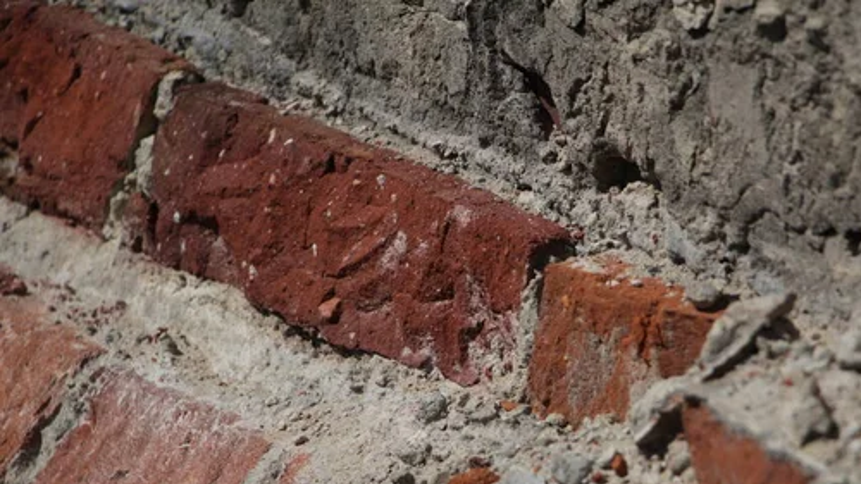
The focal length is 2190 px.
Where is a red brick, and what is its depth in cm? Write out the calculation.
Pixel: (340, 233)
Edge pixels: (157, 154), (515, 309)
Span in the image = √((515 − 157)² + (309 − 154)²) = 390 px
True span ≈ 21.5 cm
Depth = focal length × true span / span in the image = 2190 × 21.5 / 390 = 120.7 cm
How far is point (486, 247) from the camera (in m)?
1.149
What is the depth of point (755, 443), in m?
0.946
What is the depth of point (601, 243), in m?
1.139
